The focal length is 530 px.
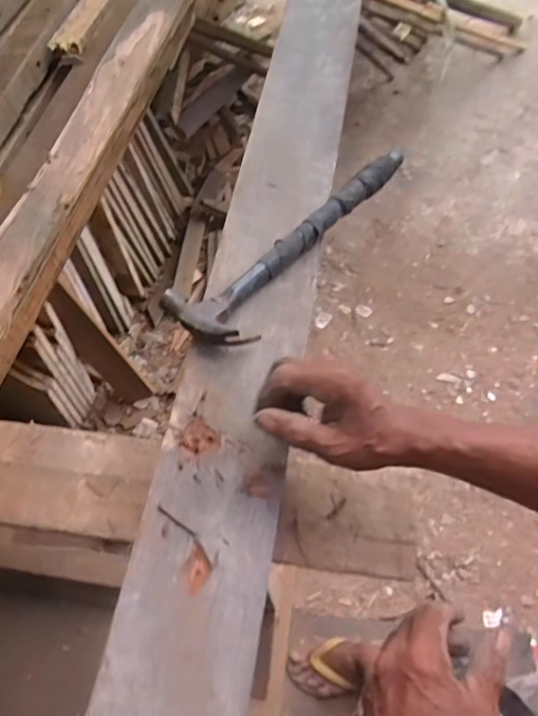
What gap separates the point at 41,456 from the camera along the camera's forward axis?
1.765 feet

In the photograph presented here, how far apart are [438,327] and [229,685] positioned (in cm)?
135.6

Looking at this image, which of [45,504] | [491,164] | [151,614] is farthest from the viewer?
[491,164]

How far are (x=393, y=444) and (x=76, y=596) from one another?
100.8 cm

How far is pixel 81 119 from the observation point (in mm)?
681

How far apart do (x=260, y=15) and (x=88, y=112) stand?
194.7cm

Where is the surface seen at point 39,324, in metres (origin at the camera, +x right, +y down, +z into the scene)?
(-0.500, -0.070, 1.106)

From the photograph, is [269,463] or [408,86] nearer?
[269,463]

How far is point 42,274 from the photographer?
0.606m

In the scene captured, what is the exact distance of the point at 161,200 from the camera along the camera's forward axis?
1.643 m

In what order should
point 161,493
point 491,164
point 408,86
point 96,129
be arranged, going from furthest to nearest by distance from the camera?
point 408,86
point 491,164
point 96,129
point 161,493

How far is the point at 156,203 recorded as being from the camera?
1.618 meters

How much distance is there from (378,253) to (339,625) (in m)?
1.116

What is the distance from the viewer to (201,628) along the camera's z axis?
40.8cm

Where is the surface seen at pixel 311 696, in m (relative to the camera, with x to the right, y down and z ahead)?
(0.084, 0.712, 1.100)

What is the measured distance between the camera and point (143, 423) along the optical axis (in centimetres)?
140.8

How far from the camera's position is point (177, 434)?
0.486 meters

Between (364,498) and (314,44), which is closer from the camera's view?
(364,498)

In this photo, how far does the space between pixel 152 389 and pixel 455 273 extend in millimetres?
984

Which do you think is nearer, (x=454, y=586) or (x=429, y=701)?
(x=429, y=701)

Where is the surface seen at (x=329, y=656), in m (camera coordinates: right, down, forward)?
(0.120, 0.619, 1.088)

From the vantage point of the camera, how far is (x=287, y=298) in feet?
1.844

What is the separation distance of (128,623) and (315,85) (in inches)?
27.42
